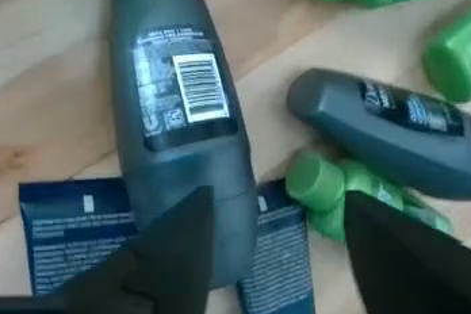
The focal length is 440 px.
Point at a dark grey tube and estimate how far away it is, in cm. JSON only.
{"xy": [176, 114], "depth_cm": 13.7}
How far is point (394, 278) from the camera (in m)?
0.079
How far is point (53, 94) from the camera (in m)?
0.152
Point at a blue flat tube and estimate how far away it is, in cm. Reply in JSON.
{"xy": [75, 237], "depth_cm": 15.5}
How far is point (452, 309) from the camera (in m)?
0.062
